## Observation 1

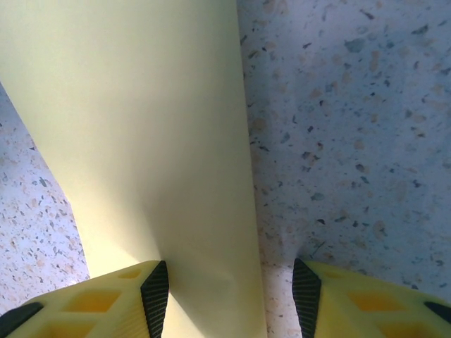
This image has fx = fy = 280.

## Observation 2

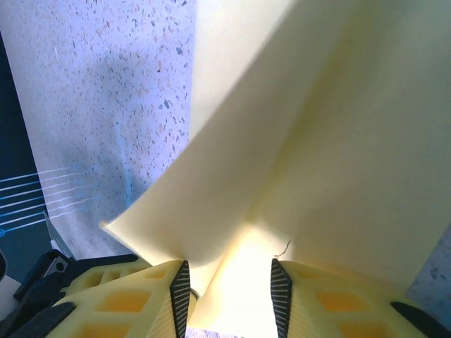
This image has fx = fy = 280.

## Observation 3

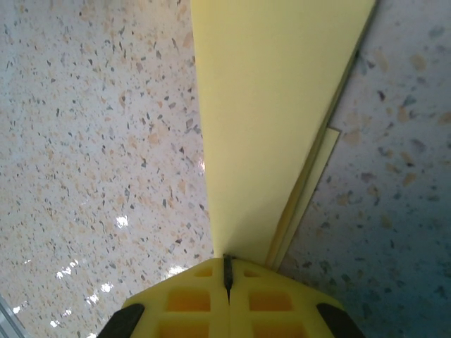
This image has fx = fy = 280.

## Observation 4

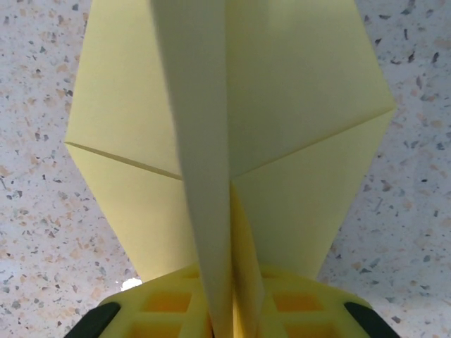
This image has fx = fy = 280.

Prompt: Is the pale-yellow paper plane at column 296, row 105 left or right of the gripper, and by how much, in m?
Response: Right by 0.018 m

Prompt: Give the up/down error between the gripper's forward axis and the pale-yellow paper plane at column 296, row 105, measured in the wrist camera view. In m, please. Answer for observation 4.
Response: Up by 0.055 m

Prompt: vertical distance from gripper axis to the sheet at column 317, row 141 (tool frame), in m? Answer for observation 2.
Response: Up by 0.045 m

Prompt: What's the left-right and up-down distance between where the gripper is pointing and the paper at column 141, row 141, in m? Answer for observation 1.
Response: Left by 0.032 m / up by 0.038 m

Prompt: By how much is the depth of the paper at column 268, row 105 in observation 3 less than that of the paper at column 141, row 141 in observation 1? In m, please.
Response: 0.026 m

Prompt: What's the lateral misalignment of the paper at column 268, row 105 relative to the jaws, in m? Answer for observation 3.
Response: Right by 0.010 m

